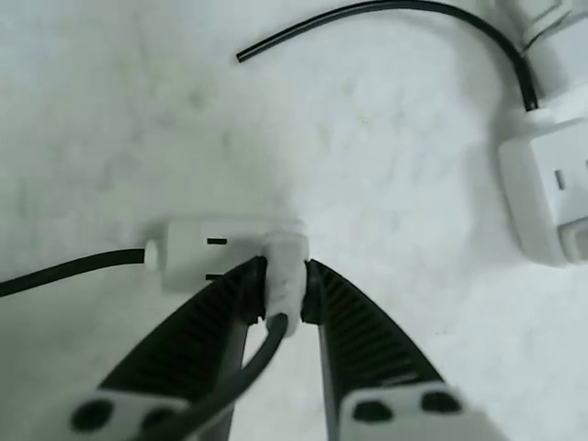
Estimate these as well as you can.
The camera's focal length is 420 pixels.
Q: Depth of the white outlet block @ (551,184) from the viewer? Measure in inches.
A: 5.5 inches
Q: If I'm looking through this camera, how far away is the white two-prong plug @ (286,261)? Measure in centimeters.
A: 12.6 centimeters
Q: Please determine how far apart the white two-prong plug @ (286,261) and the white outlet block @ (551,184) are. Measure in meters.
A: 0.094 meters
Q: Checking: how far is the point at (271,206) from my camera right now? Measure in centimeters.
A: 15.8 centimeters
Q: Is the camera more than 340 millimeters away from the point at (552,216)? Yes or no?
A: No
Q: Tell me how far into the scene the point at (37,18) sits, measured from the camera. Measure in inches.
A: 6.0 inches
